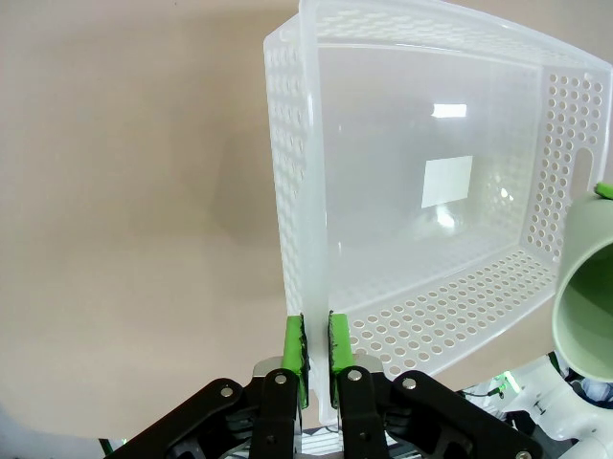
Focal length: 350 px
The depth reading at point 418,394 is 9.0 centimeters.
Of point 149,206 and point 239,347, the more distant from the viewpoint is point 239,347.
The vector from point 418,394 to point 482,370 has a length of 42.2 centimeters.
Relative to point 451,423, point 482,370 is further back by 34.2 centimeters.
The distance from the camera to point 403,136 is 22.7 centimeters.
